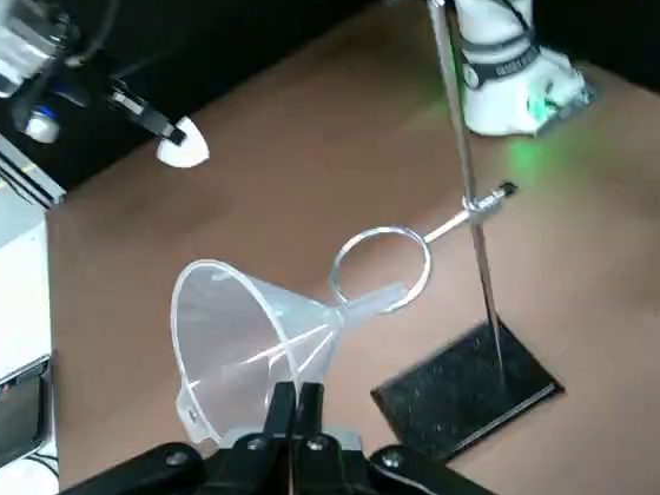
Distance from camera: which is greater, the stand @ x=469, y=388 or pixel x=35, y=193?

Pixel x=35, y=193.

Give me the range from the camera to pixel x=192, y=228. A rough figure will do.

Approx. 100 centimeters.

How far back from the lens is pixel x=79, y=387? A rough figure will do.

Approx. 83 centimeters.

From the camera, how far is pixel x=651, y=34? A rough figure will do.

Approx. 78 centimeters.

When you look at this picture and think about how far things are from the camera, which would you say is nearer, pixel x=629, y=76 or pixel x=534, y=430?

Pixel x=534, y=430.

does the camera sit more than 91 centimeters from pixel x=451, y=395

No.

Pixel x=79, y=387 from the stand @ x=469, y=388, distance? A rough figure will do.

Approx. 70 centimeters.

